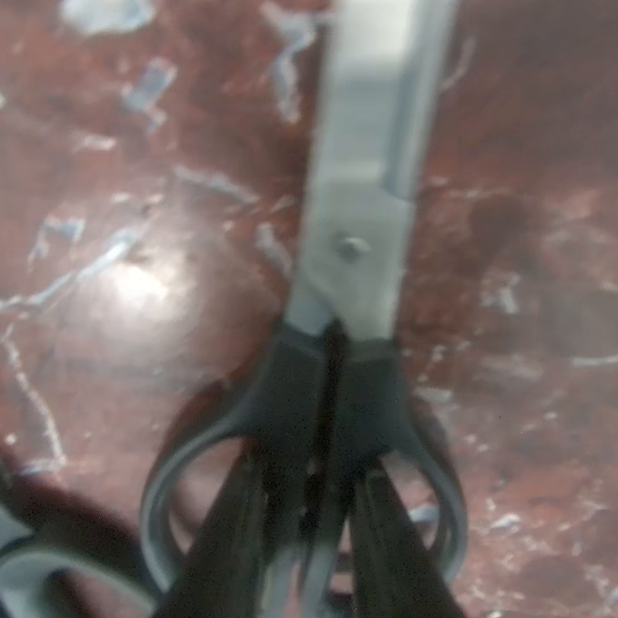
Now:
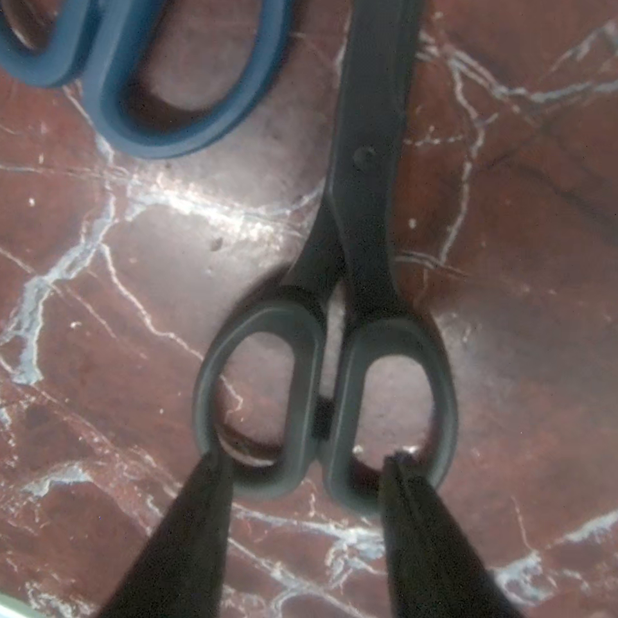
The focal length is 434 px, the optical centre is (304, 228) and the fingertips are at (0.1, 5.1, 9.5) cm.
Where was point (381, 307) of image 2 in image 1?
[6, 543]
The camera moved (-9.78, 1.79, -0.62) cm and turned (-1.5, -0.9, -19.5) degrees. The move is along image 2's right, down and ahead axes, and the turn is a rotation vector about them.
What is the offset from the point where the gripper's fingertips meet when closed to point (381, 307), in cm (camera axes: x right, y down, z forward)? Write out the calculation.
Match in image 1: (6, 543)
Lens distortion: small
Without the rotation = (6, 543) rotated by (1.5, 0.9, 19.5) degrees = (-63, 410)
Shift in x = -63 - 381 = -444 px
Pixels from centre = -63 - 304 = -367 px
Depth = (focal length * move right - pixels from centre * move ahead) / shift = (434 * (-9.78) - (-367) * (-0.62)) / (-444) = (-4244.52 - 227.54) / (-444) = -4472.06 / (-444) = 10.1 cm
Right of the camera = (x - centre x) * depth / focal length = (381 - 304) * 10.1 / 434 = 1.8 cm
Down from the camera = (y - centre y) * depth / focal length = (307 - 228) * 10.1 / 434 = 1.8 cm
From the fingertips = (right, down, depth) - fingertips = (1.8, 1.8, 10.1) - (0.1, 5.1, 9.5) = (1.7, -3.3, 0.6) cm
Would the fingertips close on that exact spot? no
